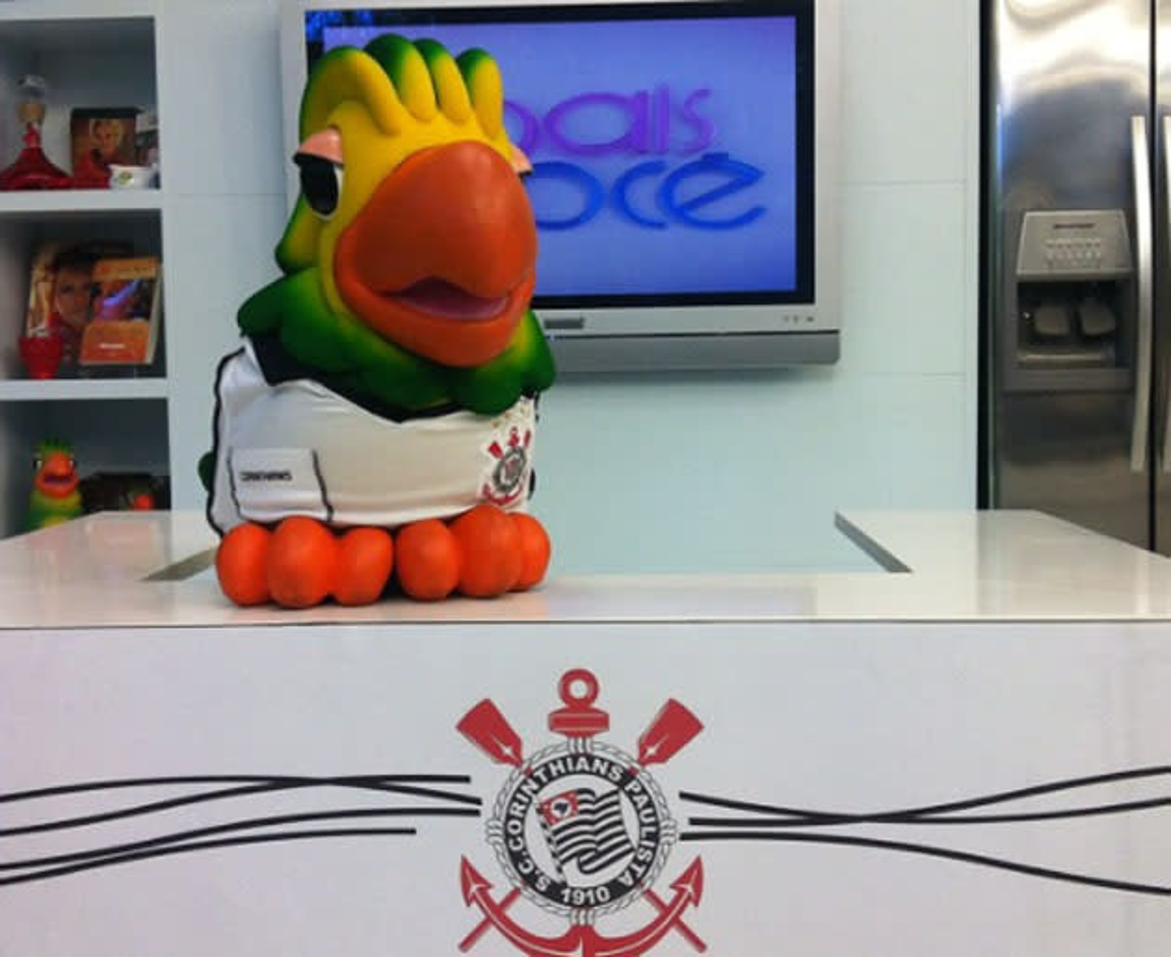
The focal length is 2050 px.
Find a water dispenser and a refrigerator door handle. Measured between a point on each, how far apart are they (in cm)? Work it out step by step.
Water dispenser: at (1071, 303), depth ≈ 415.7 cm
Refrigerator door handle: at (1142, 294), depth ≈ 404.0 cm
Difference across the image ≈ 11.2 cm
Depth difference = 415.7 - 404.0 = 11.7 cm
Distance = √(difference across the image² + depth difference²) = √(11.2² + 11.7²) = 16.2 cm
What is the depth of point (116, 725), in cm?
235.9
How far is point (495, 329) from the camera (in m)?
2.42
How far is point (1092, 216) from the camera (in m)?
4.08
